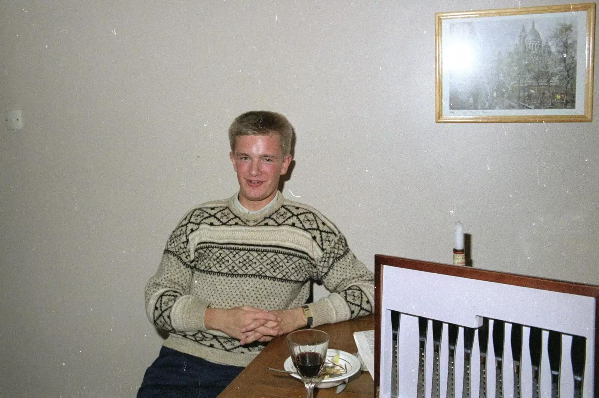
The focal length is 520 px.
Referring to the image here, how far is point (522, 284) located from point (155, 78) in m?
1.77

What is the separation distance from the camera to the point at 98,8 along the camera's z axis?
2182 millimetres

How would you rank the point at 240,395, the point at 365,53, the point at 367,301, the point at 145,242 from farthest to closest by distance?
1. the point at 145,242
2. the point at 365,53
3. the point at 367,301
4. the point at 240,395

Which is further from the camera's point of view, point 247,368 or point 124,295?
point 124,295

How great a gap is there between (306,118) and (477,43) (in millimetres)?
650

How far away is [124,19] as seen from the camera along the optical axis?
7.06ft

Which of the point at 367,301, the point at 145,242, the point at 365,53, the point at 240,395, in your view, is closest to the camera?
the point at 240,395

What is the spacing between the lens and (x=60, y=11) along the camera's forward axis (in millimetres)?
2238

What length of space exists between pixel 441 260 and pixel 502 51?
750 millimetres

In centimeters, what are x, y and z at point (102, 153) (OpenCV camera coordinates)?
(-86, -20, 225)

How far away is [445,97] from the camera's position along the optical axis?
180 cm

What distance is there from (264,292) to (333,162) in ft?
1.88

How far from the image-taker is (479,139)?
1.80m

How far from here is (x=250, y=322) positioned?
4.75ft

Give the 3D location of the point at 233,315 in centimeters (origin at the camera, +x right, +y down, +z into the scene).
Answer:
(-19, 34, 150)

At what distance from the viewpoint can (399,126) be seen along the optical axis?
187 centimetres

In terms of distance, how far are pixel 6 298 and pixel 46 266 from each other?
31 cm

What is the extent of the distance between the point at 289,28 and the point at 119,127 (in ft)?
2.79

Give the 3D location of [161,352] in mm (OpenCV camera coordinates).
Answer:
(-450, 503, 1696)

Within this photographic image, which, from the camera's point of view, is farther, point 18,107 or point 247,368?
point 18,107

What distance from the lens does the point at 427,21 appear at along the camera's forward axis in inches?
70.5

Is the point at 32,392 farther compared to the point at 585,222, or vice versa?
the point at 32,392

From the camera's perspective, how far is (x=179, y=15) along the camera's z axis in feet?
6.79
